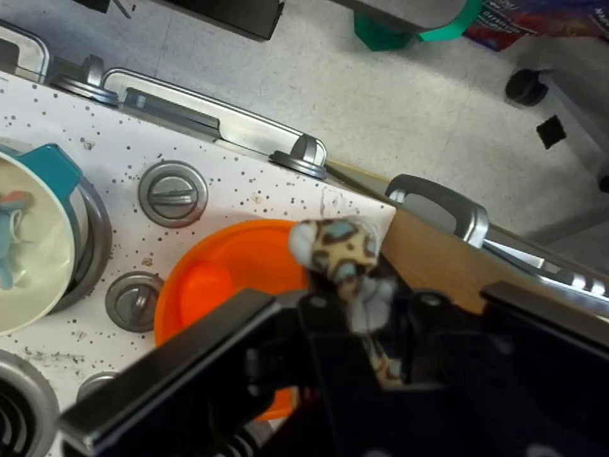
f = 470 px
Check whether the distance from the camera to the point at (x=83, y=367) is below 80 centimetres. Yes or no?
Answer: Yes
Pick the farther one: the point at (x=563, y=136) or the point at (x=52, y=88).
Answer: The point at (x=563, y=136)
Guess how far the point at (x=588, y=250) is from the lens. No need to be exact. Write numbers in words.
Answer: One hundred sixteen centimetres
Depth of the point at (x=470, y=277) from the viewer? No need to be exact. Write numbers in words.
Answer: Thirty centimetres
Which of these two is further from the camera: the point at (x=479, y=186), the point at (x=411, y=251)?
Answer: The point at (x=479, y=186)
Roughly how far is the point at (x=52, y=88) from the point at (x=563, y=136) in the actual scene? No need to be exact. Write numbers in words.
Answer: One hundred seven centimetres
